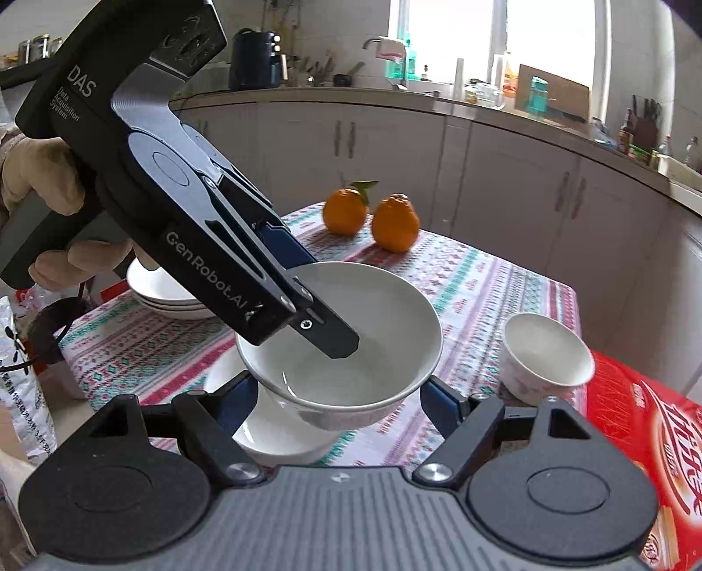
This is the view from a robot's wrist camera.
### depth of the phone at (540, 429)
I can't answer that: there isn't a phone in the photo.

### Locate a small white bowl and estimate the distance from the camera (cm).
(546, 365), 30.8 cm

